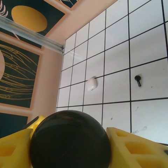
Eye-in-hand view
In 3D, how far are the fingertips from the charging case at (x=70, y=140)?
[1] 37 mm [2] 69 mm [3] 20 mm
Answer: [3] 20 mm
